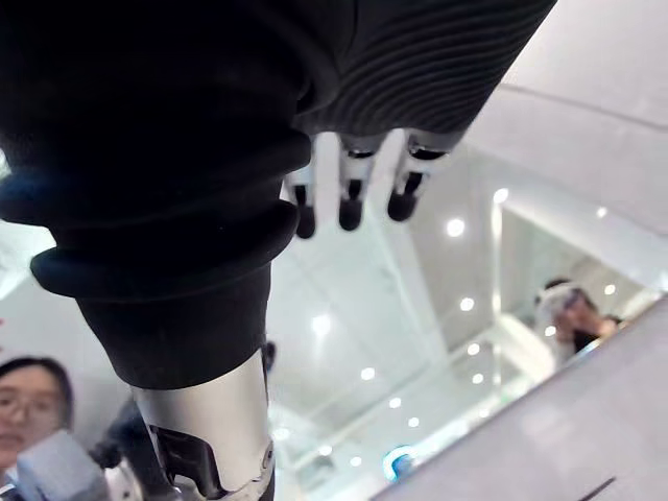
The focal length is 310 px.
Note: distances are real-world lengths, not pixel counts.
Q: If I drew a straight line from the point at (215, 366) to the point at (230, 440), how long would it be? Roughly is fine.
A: They're about 3 cm apart.
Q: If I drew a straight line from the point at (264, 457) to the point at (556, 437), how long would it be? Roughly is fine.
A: They're about 49 cm apart.
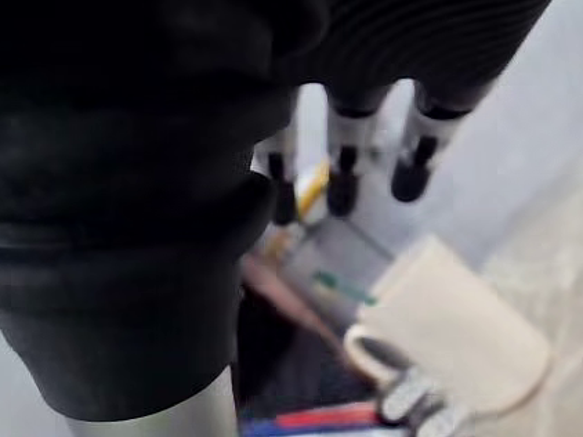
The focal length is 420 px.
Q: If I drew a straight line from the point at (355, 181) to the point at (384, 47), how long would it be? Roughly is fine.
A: They're about 8 cm apart.
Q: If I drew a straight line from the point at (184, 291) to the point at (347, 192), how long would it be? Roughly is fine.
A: They're about 10 cm apart.
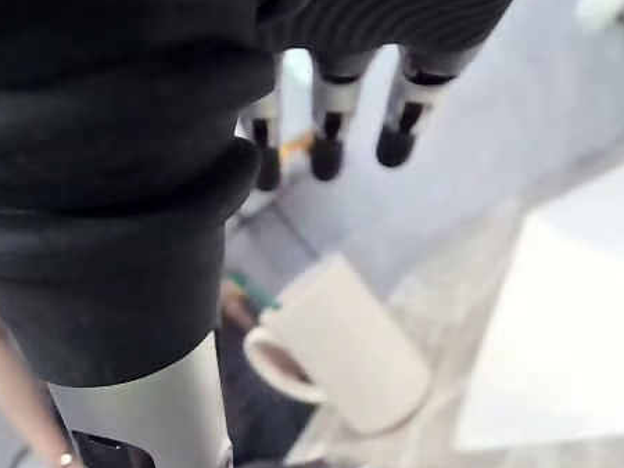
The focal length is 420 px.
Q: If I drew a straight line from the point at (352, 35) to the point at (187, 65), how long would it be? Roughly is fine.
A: They're about 5 cm apart.
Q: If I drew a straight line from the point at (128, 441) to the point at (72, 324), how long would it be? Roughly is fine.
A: They're about 4 cm apart.
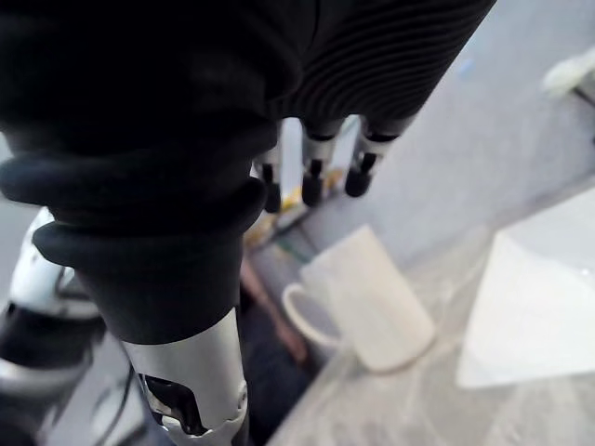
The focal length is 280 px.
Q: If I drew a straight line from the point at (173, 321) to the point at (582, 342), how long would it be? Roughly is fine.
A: They're about 28 cm apart.
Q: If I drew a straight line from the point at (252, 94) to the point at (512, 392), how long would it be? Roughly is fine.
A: They're about 25 cm apart.
